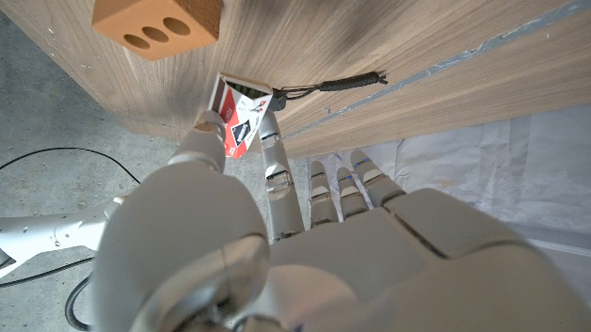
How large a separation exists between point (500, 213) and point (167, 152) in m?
1.012

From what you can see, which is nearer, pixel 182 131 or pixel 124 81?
pixel 124 81

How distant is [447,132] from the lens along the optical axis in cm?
49.8

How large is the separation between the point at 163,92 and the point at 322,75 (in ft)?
1.012

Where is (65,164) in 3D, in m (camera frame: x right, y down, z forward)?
(-0.785, -0.005, 0.697)

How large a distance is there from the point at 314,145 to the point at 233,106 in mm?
642

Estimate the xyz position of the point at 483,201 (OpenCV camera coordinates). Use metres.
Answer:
(0.368, 0.065, 0.419)

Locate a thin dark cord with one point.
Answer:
[328, 84]

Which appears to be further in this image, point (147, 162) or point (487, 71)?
point (147, 162)

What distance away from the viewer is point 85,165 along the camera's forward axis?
2.366ft

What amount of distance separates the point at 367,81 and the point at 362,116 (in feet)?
0.534

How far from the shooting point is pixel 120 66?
31.9 centimetres

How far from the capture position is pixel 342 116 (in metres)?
0.459

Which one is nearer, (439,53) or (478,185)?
(439,53)

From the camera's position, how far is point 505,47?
0.757ft

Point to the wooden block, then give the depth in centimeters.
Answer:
(156, 21), 17.1 centimeters

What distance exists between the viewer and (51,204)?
0.672 metres

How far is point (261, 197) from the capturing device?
100.9 cm

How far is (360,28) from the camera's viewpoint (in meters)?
0.219
